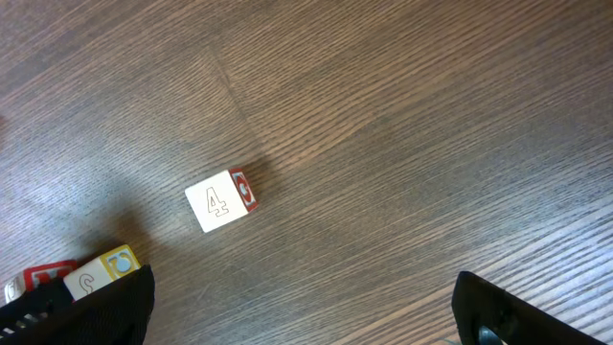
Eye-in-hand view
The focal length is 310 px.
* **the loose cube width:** 37mm
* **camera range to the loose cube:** 185mm
